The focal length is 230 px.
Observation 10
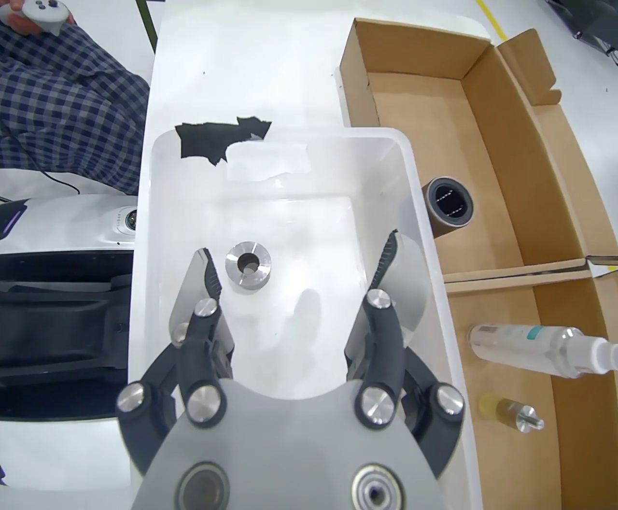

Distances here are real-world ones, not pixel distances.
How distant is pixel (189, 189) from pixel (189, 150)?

0.067 metres

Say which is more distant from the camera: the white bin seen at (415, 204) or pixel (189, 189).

Pixel (189, 189)

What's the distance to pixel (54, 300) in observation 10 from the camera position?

0.465 metres

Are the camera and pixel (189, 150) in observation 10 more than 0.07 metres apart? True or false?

True

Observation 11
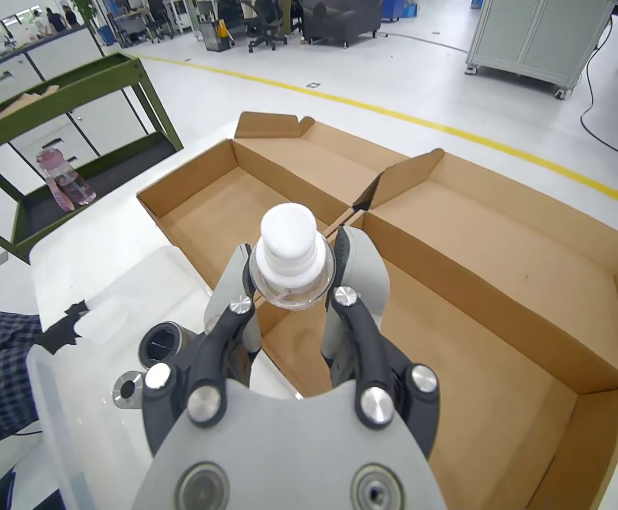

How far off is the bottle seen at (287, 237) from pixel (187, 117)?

2.689 metres

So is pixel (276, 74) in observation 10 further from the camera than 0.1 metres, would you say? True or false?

True

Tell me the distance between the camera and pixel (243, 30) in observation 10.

0.329 metres

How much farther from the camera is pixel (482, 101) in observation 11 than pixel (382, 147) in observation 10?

1.685 metres

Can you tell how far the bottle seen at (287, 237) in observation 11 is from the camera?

0.084 metres

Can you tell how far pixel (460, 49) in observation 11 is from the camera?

2.798 metres

